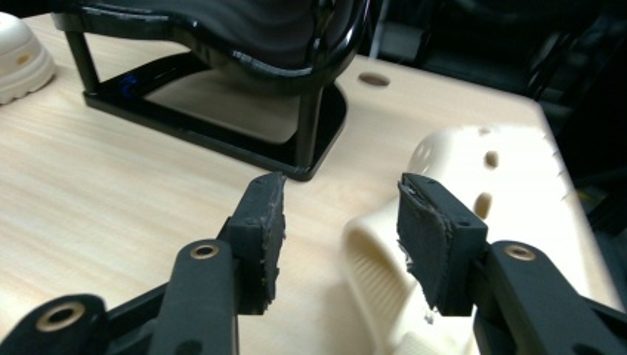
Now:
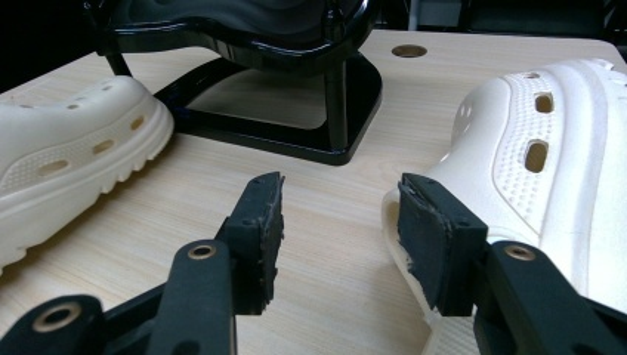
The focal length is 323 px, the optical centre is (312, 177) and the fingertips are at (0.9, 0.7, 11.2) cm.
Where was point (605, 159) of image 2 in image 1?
[536, 216]
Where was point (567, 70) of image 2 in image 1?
[510, 132]
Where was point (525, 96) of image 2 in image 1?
[477, 150]
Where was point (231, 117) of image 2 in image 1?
[194, 117]
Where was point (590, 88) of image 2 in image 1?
[527, 153]
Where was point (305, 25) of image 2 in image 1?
[288, 45]
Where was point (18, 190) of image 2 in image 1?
out of view
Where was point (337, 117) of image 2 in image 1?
[307, 137]
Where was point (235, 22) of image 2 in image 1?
[218, 27]
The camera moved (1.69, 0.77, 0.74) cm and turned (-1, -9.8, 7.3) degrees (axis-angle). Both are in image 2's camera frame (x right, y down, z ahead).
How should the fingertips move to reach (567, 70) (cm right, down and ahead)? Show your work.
Same point in image 1: (510, 132)
Lens distortion: small
With the camera's turn undone = (510, 132) rotated by (1, 9.8, -7.3) degrees = (587, 88)
Shift in x = 587 - 567 = 20 px
Pixels from centre = 587 - 312 = 275 px
Depth = (focal length * move right - pixels from centre * move ahead) / shift = (323 * 1.69 - 275 * 0.74) / 20 = (545.87 - 203.5) / 20 = 342.37 / 20 = 17.1 cm
Right of the camera = (x - centre x) * depth / focal length = (567 - 312) * 17.1 / 323 = 13.5 cm
Down from the camera = (y - centre y) * depth / focal length = (70 - 177) * 17.1 / 323 = -5.7 cm
Offset = (right, down, depth) - fingertips = (13.5, -5.7, 17.1) - (0.9, 0.7, 11.2) = (12.6, -6.4, 5.9) cm
Between the fingers? no
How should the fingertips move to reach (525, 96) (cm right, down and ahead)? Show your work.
Same point in image 1: (477, 150)
Lens distortion: small
With the camera's turn undone = (477, 150) rotated by (1, 9.8, -7.3) degrees = (549, 114)
Shift in x = 549 - 525 = 24 px
Pixels from centre = 549 - 312 = 237 px
Depth = (focal length * move right - pixels from centre * move ahead) / shift = (323 * 1.69 - 237 * 0.74) / 24 = (545.87 - 175.38) / 24 = 370.49 / 24 = 15.4 cm
Right of the camera = (x - centre x) * depth / focal length = (525 - 312) * 15.4 / 323 = 10.2 cm
Down from the camera = (y - centre y) * depth / focal length = (96 - 177) * 15.4 / 323 = -3.9 cm
Offset = (right, down, depth) - fingertips = (10.2, -3.9, 15.4) - (0.9, 0.7, 11.2) = (9.3, -4.6, 4.2) cm
Between the fingers? no
